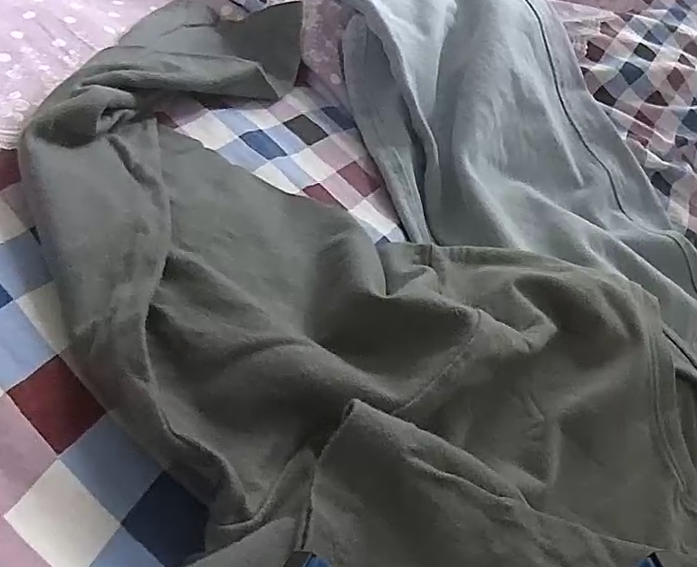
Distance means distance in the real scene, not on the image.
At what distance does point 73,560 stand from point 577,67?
0.547 m

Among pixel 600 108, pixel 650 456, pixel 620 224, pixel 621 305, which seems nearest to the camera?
pixel 650 456

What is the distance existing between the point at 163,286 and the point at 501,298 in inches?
6.19

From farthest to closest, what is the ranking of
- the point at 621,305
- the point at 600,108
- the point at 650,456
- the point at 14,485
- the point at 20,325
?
the point at 600,108, the point at 621,305, the point at 650,456, the point at 20,325, the point at 14,485

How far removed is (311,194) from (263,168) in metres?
0.030

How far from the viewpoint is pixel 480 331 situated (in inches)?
8.18

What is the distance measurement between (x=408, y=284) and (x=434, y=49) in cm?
26.3

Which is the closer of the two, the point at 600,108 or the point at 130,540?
the point at 130,540

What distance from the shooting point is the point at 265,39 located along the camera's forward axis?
38.1 centimetres

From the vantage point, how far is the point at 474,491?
0.157m

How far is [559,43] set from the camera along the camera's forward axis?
1.576ft

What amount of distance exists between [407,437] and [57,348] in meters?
0.114

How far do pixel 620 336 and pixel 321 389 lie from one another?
17.2cm

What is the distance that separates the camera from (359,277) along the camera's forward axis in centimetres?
22.5

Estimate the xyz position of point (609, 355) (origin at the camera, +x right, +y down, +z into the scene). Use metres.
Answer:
(0.132, 0.034, 0.259)

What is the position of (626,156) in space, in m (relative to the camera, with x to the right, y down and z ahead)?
(0.248, -0.130, 0.467)

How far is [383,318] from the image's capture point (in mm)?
209

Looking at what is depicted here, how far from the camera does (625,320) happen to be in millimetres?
271

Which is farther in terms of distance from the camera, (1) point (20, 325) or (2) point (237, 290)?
(2) point (237, 290)

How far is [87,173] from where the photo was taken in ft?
0.656

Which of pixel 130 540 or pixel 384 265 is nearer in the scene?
pixel 130 540

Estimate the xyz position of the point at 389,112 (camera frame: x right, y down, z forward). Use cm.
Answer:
(2.4, -12.1, 38.0)

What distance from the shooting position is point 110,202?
0.195 m
